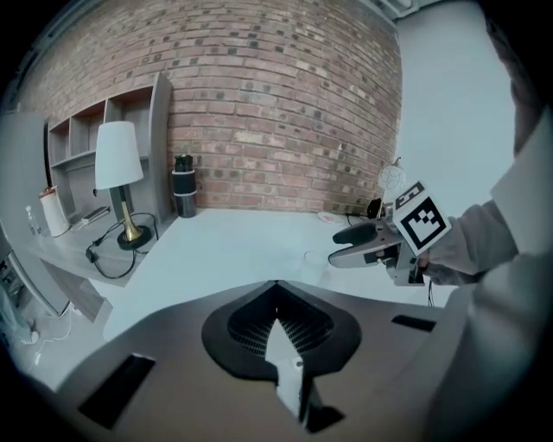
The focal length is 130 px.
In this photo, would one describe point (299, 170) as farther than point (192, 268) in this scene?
Yes

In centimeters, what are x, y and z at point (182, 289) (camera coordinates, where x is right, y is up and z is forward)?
(-19.9, -14.9, 22.3)

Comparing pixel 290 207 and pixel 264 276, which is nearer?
pixel 264 276

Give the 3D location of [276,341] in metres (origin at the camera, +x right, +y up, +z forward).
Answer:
(0.000, -0.202, 0.169)

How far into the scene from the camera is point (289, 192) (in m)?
0.670

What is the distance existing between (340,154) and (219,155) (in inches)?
24.59

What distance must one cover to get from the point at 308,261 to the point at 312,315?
0.205 m

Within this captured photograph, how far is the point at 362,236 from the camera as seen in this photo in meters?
0.243

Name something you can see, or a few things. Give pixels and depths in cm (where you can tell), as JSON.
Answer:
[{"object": "lamp", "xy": [122, 173]}, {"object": "dark bottle", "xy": [182, 186], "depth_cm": 42.4}]

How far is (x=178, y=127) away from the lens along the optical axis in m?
0.411

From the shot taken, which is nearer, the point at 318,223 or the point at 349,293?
the point at 349,293

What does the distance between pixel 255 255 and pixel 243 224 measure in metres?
0.192

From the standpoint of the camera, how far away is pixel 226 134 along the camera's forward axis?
48.0cm

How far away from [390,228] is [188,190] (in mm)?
607

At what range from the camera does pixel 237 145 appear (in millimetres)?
513

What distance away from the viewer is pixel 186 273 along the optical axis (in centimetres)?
26.3

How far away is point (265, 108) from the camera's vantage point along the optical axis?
0.462 m

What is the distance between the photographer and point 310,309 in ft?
0.202
